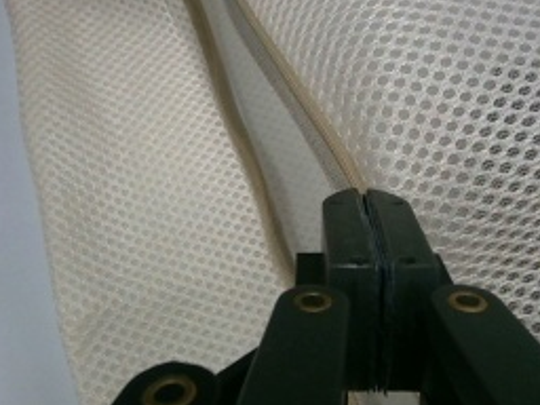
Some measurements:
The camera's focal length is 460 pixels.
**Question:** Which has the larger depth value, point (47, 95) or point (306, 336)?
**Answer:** Farther: point (47, 95)

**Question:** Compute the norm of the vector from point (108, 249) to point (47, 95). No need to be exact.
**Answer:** Around 7 cm.

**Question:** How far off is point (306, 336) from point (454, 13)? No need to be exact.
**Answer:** approx 14 cm

